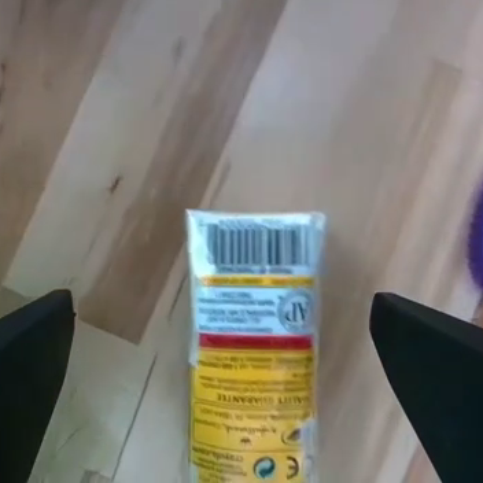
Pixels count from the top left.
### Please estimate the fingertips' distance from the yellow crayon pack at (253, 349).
1.3cm

